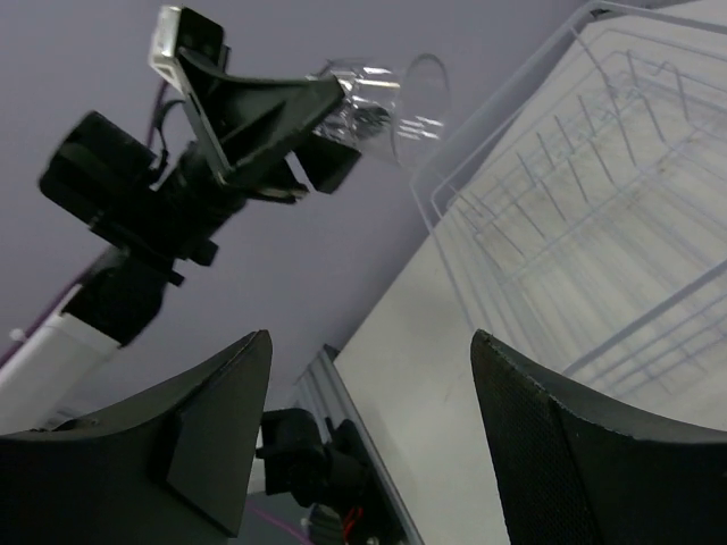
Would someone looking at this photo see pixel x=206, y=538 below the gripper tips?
Yes.
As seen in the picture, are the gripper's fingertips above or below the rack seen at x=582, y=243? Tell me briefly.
The gripper's fingertips appear below the rack seen at x=582, y=243 in the picture.
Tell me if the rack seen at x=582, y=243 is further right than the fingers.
Yes.
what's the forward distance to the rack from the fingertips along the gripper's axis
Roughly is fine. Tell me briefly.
27 cm ahead.
